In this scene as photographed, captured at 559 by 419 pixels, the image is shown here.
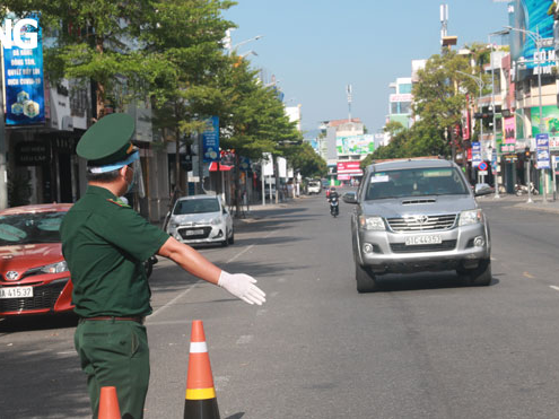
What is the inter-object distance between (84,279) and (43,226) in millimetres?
10108

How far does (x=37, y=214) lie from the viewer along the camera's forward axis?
573 inches

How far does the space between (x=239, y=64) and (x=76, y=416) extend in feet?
175

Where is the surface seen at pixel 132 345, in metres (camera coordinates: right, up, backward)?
(-0.62, -0.57, -4.48)

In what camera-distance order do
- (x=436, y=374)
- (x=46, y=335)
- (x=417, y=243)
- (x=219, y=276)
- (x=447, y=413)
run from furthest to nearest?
(x=417, y=243) → (x=46, y=335) → (x=436, y=374) → (x=447, y=413) → (x=219, y=276)

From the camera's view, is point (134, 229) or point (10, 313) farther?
point (10, 313)

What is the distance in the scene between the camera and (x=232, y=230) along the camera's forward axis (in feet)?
108

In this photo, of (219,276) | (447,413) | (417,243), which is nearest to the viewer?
(219,276)

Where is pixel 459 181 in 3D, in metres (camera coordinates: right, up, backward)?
(2.66, 0.42, -15.98)

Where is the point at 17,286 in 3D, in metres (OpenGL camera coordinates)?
(-3.13, -0.92, -12.73)

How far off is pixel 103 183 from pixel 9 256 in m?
9.16

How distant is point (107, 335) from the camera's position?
4.44m

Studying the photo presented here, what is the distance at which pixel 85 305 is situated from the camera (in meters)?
4.48

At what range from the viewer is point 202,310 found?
14563 mm

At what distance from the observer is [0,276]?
1284 cm

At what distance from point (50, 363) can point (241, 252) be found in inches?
707

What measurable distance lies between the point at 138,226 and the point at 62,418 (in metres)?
3.57

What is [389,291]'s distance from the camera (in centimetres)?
1544

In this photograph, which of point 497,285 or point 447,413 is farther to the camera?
point 497,285

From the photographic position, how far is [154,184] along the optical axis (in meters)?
60.8

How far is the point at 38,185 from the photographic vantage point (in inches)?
1600

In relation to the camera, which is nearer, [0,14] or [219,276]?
[219,276]

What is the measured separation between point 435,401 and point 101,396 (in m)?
3.61
